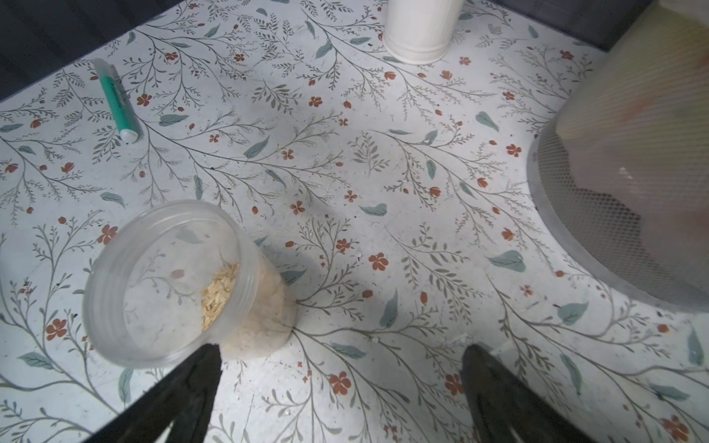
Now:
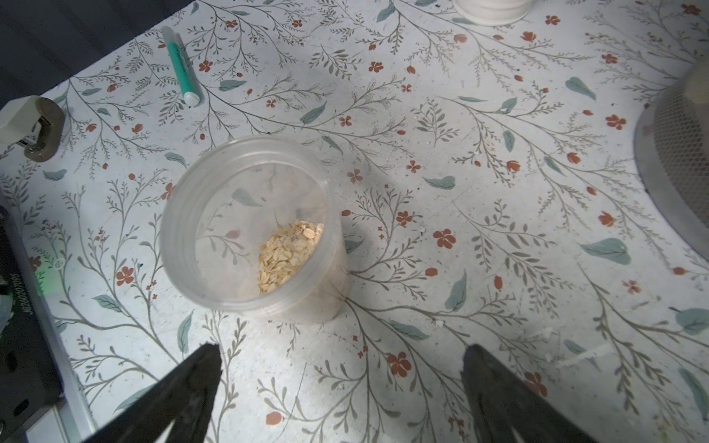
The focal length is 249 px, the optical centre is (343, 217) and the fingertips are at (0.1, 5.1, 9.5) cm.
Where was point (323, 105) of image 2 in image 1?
[266, 139]
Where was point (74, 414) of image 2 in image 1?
out of view
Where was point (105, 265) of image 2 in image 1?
[32, 320]
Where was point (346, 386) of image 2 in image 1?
[292, 411]
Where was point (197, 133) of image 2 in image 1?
[136, 171]
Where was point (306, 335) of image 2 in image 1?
[253, 368]
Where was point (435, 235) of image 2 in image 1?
[370, 259]
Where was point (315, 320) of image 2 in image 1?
[261, 352]
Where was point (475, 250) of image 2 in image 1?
[404, 270]
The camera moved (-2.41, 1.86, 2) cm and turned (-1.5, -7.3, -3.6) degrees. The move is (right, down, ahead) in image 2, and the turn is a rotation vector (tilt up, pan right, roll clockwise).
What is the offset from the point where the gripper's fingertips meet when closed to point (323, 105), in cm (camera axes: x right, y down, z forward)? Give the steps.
Same point in image 1: (266, 139)
Lens distortion: small, but non-square pixels can throw off triangulation
Depth ≈ 26.7 cm
Right of the camera ≈ -2.1 cm
Down from the camera ≈ -11.3 cm
From the fingertips = (right, down, depth) - fingertips = (-2.1, -11.3, 26.7) - (0.1, 5.1, 9.5) = (-2.2, -16.4, 17.2) cm
Would the fingertips close on that exact spot? no
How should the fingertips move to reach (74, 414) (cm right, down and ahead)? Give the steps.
Same point in image 1: out of view, so can't triangulate
Depth ≈ 17.6 cm
Right of the camera ≈ -19.0 cm
Down from the camera ≈ 13.0 cm
From the fingertips = (right, down, depth) - fingertips = (-19.0, 13.0, 17.6) - (0.1, 5.1, 9.5) = (-19.1, 7.9, 8.1) cm
Would the fingertips close on that exact spot? no
